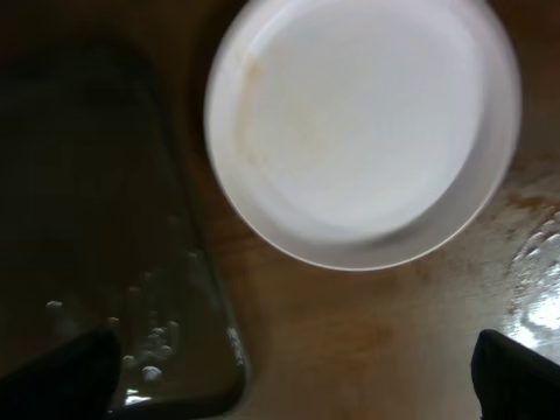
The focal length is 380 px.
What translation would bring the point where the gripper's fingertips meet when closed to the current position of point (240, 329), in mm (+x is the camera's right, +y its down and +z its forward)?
(-35, 63, 215)

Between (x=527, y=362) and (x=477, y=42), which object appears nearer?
(x=527, y=362)

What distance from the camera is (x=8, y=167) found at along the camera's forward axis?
0.309 metres

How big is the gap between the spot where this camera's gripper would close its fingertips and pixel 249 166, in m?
0.185

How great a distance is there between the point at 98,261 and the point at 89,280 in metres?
0.020

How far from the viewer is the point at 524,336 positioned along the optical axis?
10.88 inches

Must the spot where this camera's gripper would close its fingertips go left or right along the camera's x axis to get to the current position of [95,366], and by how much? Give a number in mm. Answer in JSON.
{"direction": "left", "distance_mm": 45}

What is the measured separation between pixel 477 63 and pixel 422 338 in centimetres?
20.1

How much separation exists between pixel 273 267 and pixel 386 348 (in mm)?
110

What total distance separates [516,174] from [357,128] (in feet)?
0.375

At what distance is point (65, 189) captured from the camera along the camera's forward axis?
0.306 metres

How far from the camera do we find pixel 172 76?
0.902 ft

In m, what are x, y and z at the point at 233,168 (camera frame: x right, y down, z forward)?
(-0.031, -0.029, 0.263)

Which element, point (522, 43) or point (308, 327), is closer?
point (522, 43)

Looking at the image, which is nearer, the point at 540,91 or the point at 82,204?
the point at 540,91

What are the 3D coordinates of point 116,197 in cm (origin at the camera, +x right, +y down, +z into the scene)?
(-12.8, -1.0, 30.1)

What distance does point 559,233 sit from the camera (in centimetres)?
25.7

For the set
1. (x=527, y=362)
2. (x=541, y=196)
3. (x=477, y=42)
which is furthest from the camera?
(x=541, y=196)

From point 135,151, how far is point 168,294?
11.7cm

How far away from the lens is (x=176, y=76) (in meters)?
0.274

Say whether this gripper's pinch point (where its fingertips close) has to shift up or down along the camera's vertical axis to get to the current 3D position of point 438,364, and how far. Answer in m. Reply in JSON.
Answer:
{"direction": "down", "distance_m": 0.087}

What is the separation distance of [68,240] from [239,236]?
0.475ft

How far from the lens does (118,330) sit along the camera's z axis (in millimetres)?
327

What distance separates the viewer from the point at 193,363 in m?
0.324

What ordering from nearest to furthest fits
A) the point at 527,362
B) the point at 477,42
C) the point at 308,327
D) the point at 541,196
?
the point at 527,362, the point at 477,42, the point at 541,196, the point at 308,327

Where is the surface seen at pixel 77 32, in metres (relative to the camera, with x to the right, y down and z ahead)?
(-0.147, -0.130, 0.279)

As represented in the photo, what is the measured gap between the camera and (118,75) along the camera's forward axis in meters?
0.280
